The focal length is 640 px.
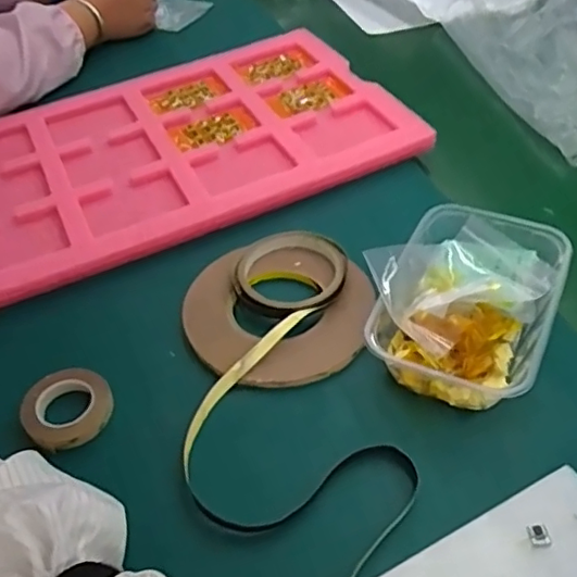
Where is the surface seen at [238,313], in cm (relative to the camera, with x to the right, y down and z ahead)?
(-4.2, 2.1, 52.8)

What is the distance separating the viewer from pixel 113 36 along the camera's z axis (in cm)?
91.7

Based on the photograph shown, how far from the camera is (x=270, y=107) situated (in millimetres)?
742

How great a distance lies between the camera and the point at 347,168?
2.060ft

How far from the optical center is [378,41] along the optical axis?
2.933ft

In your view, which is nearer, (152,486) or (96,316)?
(152,486)

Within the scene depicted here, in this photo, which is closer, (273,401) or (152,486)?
(152,486)

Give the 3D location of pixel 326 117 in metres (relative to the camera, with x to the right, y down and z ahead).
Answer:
(0.041, -0.186, 0.696)

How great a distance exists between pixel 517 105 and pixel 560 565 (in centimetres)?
53.2

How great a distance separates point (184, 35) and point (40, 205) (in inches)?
17.37

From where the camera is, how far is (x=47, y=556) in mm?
308

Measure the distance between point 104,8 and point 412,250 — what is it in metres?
0.635

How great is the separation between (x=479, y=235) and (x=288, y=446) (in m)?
0.229

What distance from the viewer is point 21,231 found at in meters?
0.615

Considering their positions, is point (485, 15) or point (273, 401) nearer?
point (273, 401)

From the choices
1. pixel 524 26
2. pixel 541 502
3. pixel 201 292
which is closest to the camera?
pixel 541 502

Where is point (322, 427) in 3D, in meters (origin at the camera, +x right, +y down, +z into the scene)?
(0.024, 0.098, 0.446)

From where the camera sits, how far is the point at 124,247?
1.876 ft

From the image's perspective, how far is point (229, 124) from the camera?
705 mm

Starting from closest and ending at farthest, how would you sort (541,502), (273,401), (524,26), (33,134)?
(541,502) < (273,401) < (33,134) < (524,26)

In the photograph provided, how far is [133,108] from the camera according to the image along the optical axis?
763 millimetres

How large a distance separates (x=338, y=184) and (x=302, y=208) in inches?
1.70

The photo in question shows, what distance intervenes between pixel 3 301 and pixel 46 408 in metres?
0.134
